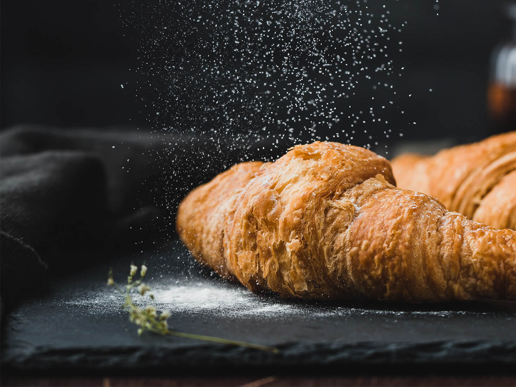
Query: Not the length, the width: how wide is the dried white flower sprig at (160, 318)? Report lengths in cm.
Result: 2.4 centimeters.
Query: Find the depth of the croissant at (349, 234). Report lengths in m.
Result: 0.429 meters.
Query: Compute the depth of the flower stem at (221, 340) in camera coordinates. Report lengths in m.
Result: 0.391 meters.
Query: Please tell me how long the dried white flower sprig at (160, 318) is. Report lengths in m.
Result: 0.065 meters.
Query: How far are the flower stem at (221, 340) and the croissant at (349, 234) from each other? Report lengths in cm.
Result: 6.8 centimeters.
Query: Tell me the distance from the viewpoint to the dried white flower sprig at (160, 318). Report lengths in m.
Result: 0.405 meters.
